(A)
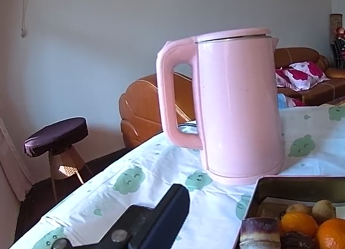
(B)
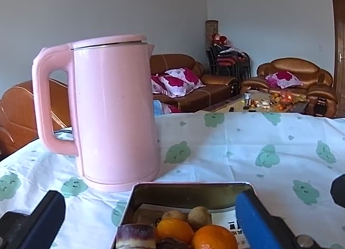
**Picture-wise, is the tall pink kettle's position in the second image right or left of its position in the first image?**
Left

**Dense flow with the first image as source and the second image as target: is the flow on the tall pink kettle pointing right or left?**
Left

